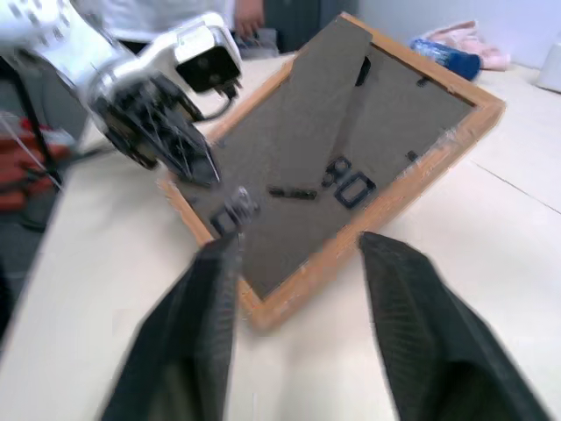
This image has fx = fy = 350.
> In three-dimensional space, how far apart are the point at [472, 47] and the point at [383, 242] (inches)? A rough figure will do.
Best guess: 31 inches.
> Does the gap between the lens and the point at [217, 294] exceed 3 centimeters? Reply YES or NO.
YES
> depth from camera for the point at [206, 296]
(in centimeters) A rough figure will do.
7 centimeters or so.
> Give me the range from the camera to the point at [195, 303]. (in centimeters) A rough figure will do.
Looks like 7 centimeters.
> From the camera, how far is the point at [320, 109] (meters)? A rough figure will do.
I'd say 0.22 meters.
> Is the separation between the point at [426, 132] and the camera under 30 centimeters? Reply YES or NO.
YES
